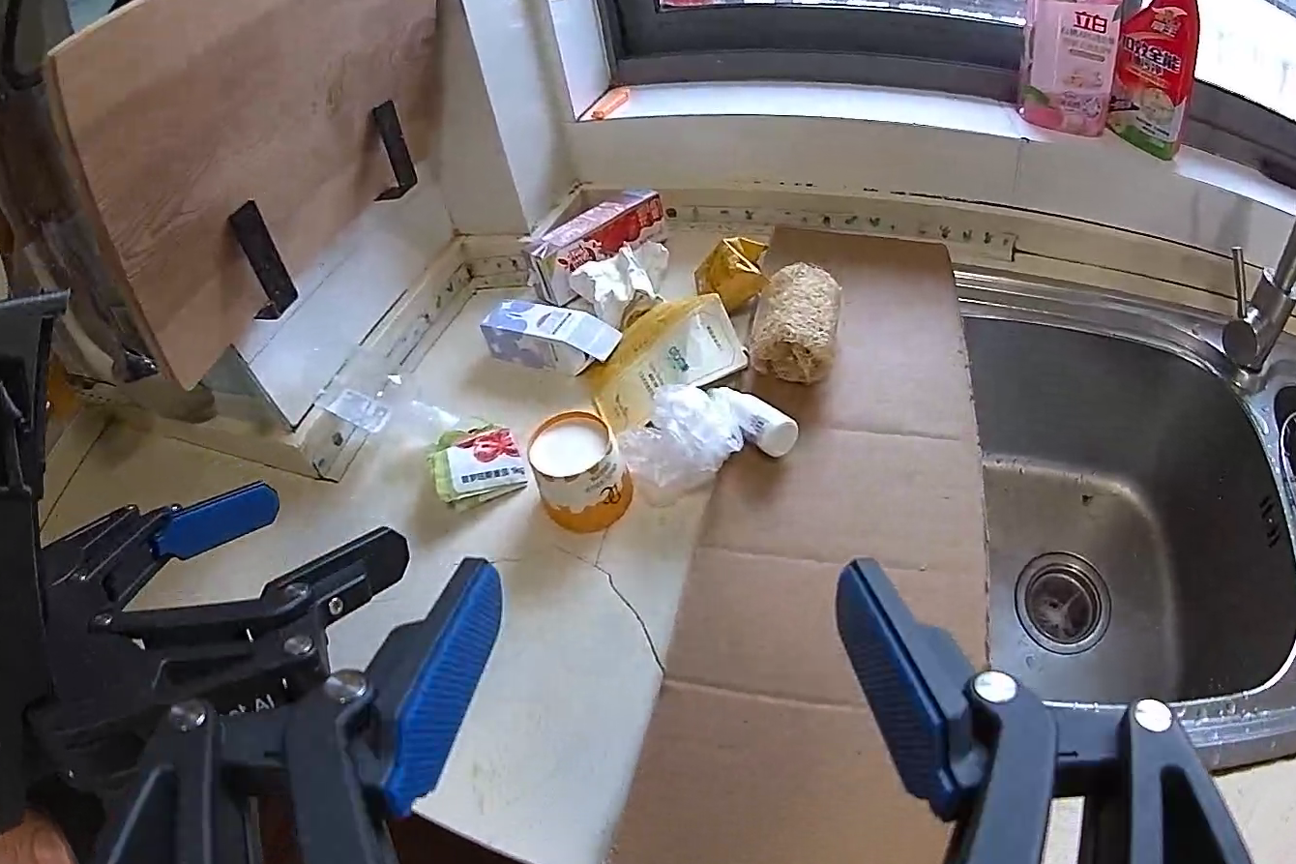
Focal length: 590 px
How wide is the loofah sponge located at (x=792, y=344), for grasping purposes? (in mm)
approximately 56 millimeters

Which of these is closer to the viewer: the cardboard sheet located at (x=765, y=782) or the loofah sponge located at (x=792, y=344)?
the cardboard sheet

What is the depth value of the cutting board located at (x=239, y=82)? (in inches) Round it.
approximately 9 inches

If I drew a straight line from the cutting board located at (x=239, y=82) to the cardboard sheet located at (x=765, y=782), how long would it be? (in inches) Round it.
approximately 17 inches

